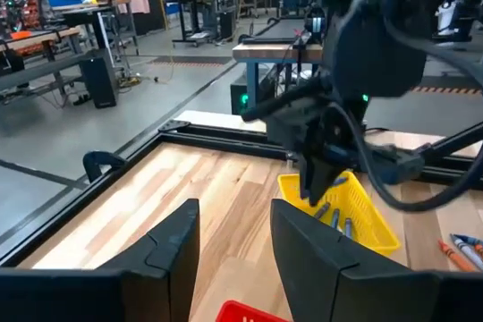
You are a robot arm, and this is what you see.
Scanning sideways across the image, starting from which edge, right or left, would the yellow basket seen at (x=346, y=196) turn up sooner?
right

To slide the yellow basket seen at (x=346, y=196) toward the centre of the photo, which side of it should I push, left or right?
right

